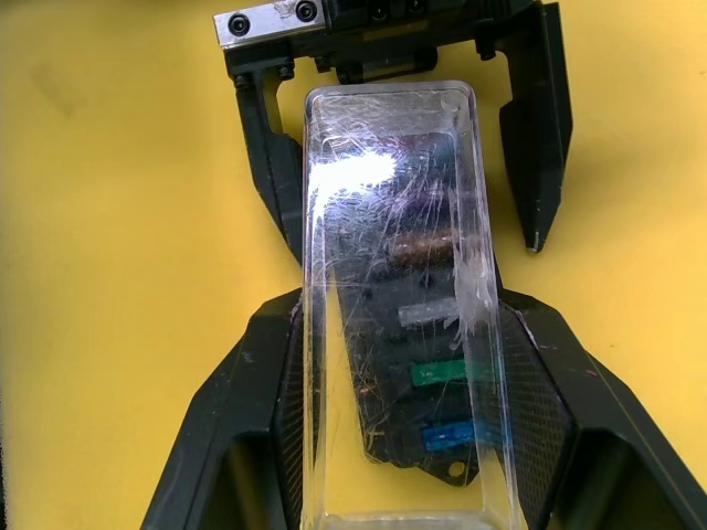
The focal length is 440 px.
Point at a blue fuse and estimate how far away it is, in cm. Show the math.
Location: (453, 435)
Edges: (425, 441), (472, 432)
Size in pixels = √((472 - 425)² + (441 - 432)²) = 48 px
True size ≈ 1.0 cm
Distance from the camera = focal length × true size / size in pixels = 440 × 1.0 / 48 = 9.2 cm
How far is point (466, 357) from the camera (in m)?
0.090
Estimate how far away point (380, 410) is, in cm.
9.3
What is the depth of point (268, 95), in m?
0.133
